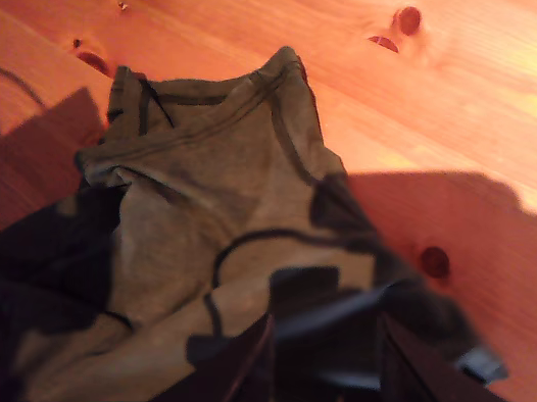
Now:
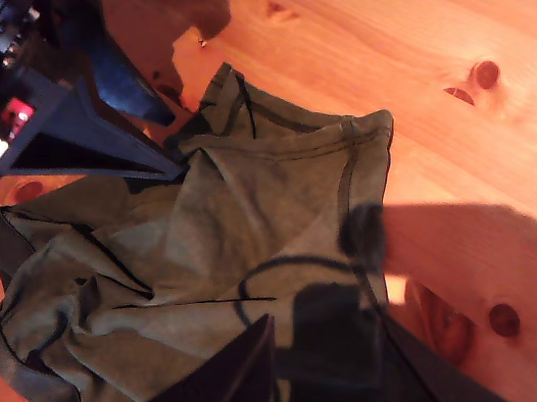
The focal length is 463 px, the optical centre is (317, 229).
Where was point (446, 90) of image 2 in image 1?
[370, 39]
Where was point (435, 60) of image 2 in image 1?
[358, 9]
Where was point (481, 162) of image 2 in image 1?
[407, 110]
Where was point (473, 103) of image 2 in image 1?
[397, 51]
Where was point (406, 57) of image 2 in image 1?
[330, 7]
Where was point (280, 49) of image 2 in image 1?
[202, 7]
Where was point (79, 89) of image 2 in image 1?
out of view
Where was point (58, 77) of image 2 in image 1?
out of view
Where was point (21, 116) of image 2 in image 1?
out of view
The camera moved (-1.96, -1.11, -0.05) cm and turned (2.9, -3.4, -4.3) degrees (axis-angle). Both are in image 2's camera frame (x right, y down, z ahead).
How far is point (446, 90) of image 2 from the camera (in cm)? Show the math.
Match in image 1: (370, 39)
Lens distortion: small
With the camera's turn undone = (370, 39) rotated by (-2.9, 3.4, 4.3) degrees = (410, 70)
Shift in x = 410 − 446 = -36 px
Pixels from centre = 410 − 317 = 93 px
Depth = (focal length × move right − pixels from centre × move ahead) ÷ shift = (463 × (-1.96) − 93 × (-0.05)) ÷ (-36) = (-907.48 − (-4.65)) ÷ (-36) = -902.83 ÷ (-36) = 25.1 cm
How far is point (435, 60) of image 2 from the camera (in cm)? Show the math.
Match in image 1: (358, 9)
Lens distortion: small
With the camera's turn undone = (358, 9) rotated by (-2.9, 3.4, 4.3) degrees = (400, 40)
Shift in x = 400 − 435 = -35 px
Pixels from centre = 400 − 317 = 83 px
Depth = (focal length × move right − pixels from centre × move ahead) ÷ shift = (463 × (-1.96) − 83 × (-0.05)) ÷ (-35) = (-907.48 − (-4.15)) ÷ (-35) = -903.33 ÷ (-35) = 25.8 cm
